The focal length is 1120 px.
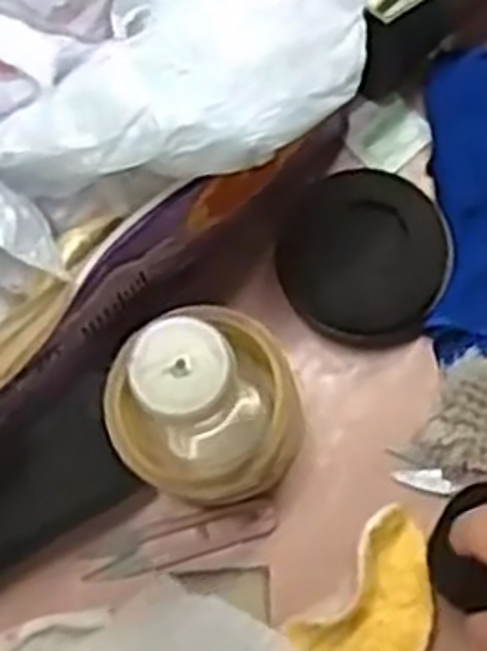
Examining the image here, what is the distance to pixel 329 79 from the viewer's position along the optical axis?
45.8 centimetres

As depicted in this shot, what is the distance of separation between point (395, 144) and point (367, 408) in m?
0.15

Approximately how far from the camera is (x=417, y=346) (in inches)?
23.90

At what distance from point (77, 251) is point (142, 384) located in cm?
8.4

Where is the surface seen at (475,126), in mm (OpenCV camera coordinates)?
(129, -111, 611)

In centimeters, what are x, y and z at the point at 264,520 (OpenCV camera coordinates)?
(1.2, 10.1, 59.4)

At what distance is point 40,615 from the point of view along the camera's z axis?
59.5cm

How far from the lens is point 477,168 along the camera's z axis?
1.998 feet

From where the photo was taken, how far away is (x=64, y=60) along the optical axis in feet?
1.65

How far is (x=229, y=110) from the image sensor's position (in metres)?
0.44

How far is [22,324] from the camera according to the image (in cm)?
48.7

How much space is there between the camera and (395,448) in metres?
0.60

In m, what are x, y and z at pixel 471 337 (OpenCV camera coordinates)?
(0.122, 0.006, 0.592)

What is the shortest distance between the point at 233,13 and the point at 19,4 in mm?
115

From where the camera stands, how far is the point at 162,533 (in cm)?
60.4

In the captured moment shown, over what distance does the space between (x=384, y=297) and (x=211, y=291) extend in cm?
9.3

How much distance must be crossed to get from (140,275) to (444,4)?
0.807 feet
